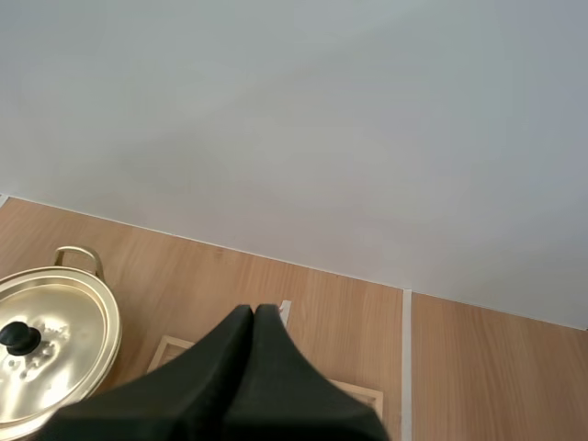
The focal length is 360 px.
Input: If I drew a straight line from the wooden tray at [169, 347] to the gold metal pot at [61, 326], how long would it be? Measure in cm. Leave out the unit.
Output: 11.4
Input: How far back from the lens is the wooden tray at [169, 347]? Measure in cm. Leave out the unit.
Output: 41.4
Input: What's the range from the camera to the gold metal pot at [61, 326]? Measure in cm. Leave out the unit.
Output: 35.9
